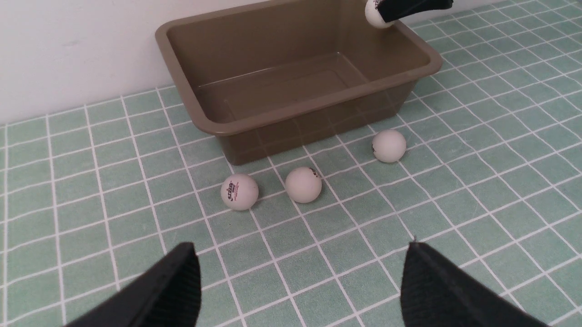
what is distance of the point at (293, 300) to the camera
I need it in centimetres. 37.7
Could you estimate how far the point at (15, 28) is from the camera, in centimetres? 46.2
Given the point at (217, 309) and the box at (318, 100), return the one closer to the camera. point at (217, 309)
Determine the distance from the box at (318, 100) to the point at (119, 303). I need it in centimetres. 37.2
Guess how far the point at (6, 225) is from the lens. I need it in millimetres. 422
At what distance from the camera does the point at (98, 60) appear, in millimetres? 529
